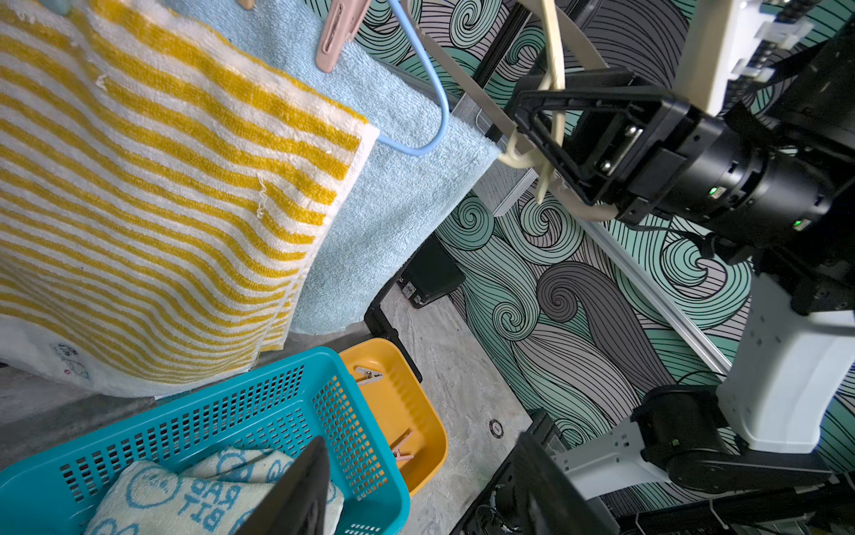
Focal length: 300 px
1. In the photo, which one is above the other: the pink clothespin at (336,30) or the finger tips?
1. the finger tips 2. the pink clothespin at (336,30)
2
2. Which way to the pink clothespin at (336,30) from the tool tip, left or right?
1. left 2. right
1
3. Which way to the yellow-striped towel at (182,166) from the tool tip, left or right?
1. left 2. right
1
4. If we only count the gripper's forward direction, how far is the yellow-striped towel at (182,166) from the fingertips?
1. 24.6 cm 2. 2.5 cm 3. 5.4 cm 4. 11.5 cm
4
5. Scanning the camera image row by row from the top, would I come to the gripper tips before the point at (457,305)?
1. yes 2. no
2
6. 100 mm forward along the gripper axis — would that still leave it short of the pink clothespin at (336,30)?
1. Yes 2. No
1
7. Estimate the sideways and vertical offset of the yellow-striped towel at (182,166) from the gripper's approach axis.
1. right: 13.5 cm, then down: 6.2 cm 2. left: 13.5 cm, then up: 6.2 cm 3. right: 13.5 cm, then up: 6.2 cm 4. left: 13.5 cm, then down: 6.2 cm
2
